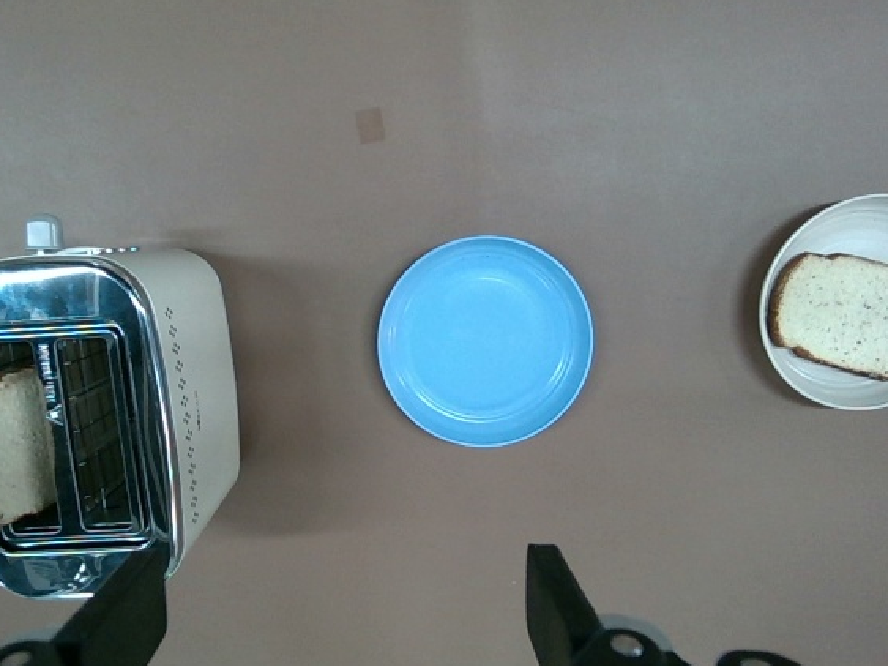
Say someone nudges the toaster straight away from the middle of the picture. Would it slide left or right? Left
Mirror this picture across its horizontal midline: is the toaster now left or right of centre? Left
